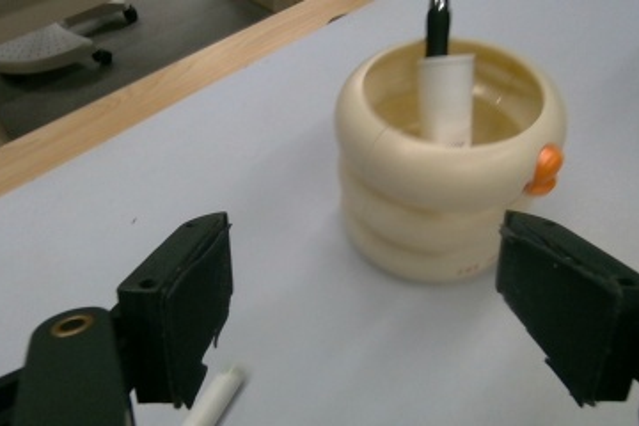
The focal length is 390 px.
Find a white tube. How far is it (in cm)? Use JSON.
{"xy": [446, 71], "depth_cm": 17.8}
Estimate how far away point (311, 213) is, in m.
0.257
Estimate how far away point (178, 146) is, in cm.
30.5
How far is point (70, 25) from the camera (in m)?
1.696
